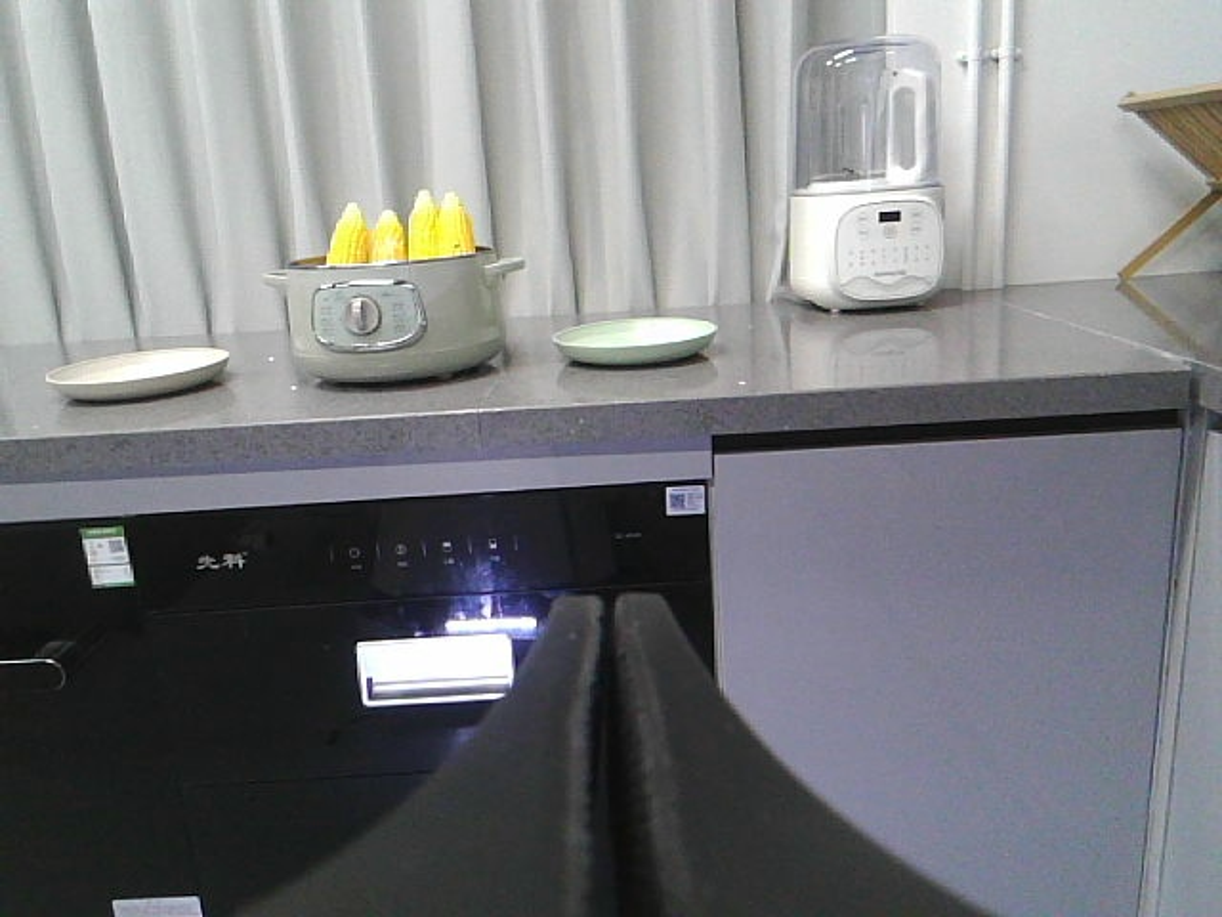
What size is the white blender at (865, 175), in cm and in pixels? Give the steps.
Physical size ≈ 36.9 cm
Opposite edges: (865, 41), (865, 308)
Apparent size = 308 − 41 = 267 px
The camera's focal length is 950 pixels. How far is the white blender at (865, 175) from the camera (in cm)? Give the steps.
Distance from the camera = focal length × physical size ÷ apparent size = 950 × 36.9 ÷ 267 = 131.3 cm
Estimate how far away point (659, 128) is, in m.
1.500
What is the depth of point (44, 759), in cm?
103.1
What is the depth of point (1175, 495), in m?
0.940
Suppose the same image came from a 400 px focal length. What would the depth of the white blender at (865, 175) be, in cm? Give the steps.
Distance from the camera = focal length × physical size ÷ apparent size = 400 × 36.9 ÷ 267 = 55.3 cm
